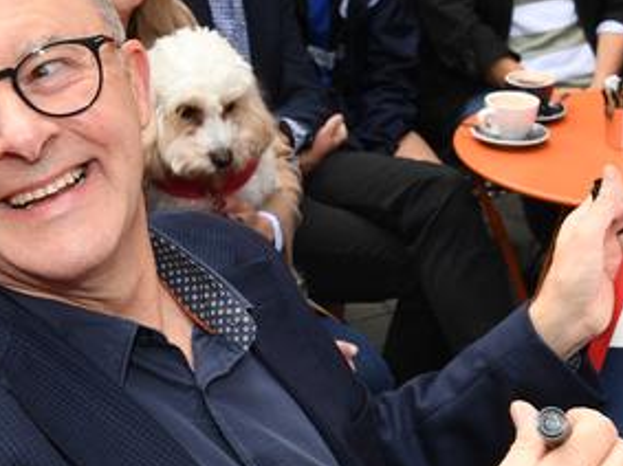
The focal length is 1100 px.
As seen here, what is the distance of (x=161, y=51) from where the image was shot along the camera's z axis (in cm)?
258

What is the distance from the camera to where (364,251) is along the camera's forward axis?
292 centimetres

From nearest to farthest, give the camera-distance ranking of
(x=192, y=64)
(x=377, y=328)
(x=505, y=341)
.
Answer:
(x=505, y=341) → (x=192, y=64) → (x=377, y=328)

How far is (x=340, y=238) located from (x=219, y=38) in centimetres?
63

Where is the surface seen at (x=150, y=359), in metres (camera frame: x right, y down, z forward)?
(-0.17, 0.14, 1.23)

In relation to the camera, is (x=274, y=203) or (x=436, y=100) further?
(x=436, y=100)

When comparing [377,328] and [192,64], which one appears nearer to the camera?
[192,64]

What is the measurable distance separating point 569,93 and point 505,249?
0.50m

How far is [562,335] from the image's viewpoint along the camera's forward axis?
1.34m

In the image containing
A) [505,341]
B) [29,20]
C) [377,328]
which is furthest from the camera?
[377,328]

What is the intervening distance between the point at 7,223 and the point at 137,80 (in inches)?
11.9

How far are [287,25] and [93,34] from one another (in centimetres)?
199

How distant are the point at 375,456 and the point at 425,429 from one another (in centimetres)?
8

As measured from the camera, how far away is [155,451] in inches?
42.3

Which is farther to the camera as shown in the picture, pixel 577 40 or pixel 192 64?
pixel 577 40

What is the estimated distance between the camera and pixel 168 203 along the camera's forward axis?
2.67 m

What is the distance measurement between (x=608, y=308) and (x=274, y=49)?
1959 millimetres

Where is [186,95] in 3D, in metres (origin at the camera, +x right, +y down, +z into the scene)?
(-0.29, -0.32, 2.56)

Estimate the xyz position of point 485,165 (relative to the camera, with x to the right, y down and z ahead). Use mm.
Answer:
(436, -168, 2737)

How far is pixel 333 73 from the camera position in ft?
11.5

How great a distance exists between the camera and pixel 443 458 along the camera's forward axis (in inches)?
59.4

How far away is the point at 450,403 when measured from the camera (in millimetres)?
1479

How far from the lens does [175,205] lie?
2668 millimetres
